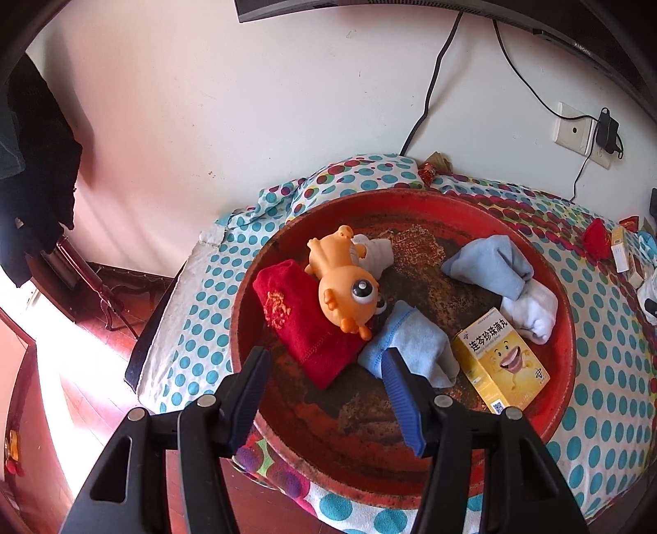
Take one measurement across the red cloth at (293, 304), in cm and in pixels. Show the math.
Actual size: about 9.7 cm
Edges: (265, 268), (343, 368)
Apparent size = sqrt((343 - 265)^2 + (368 - 268)^2) = 127 px
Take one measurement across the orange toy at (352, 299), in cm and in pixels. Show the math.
Actual size: about 8.6 cm
Edges: (325, 236), (369, 339)
Apparent size = sqrt((369 - 325)^2 + (339 - 236)^2) = 112 px
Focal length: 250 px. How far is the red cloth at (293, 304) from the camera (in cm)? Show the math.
Distance from the camera = focal length * actual size / apparent size = 250 * 9.7 / 127 = 19.1 cm
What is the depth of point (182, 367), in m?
0.38
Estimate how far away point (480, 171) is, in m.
0.37
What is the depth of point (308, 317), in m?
0.18
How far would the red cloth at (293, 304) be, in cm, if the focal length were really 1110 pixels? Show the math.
Distance from the camera = focal length * actual size / apparent size = 1110 * 9.7 / 127 = 84.8 cm
